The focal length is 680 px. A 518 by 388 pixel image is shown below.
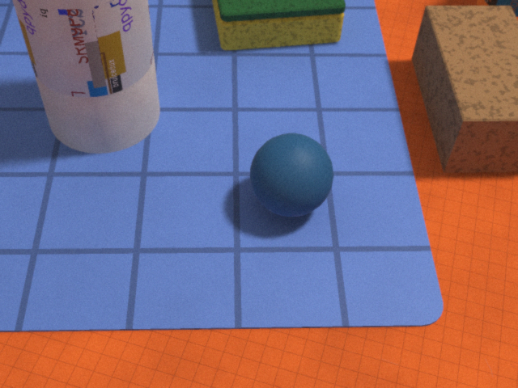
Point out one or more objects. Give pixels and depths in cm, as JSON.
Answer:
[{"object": "box", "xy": [470, 85], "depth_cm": 34.0}]

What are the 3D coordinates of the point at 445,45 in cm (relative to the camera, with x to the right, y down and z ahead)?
(9.9, -7.9, 35.9)

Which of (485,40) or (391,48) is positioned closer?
(485,40)

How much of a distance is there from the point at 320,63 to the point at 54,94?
159mm

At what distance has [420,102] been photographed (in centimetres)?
38.9

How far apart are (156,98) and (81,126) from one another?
4.4 centimetres

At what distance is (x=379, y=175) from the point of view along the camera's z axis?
351mm

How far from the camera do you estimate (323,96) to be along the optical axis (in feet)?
1.270

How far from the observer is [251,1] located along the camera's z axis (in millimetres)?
395

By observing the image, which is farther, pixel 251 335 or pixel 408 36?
pixel 408 36

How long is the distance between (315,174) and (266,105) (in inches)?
3.46

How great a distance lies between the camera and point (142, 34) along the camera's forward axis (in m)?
0.317

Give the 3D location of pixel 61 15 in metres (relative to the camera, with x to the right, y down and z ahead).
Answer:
(-0.084, -0.075, 0.287)

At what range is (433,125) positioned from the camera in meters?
0.371

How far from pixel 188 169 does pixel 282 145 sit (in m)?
0.063

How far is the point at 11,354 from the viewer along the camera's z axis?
0.285m

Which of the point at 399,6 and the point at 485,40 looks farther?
the point at 399,6

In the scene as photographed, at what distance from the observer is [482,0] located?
42.9 centimetres
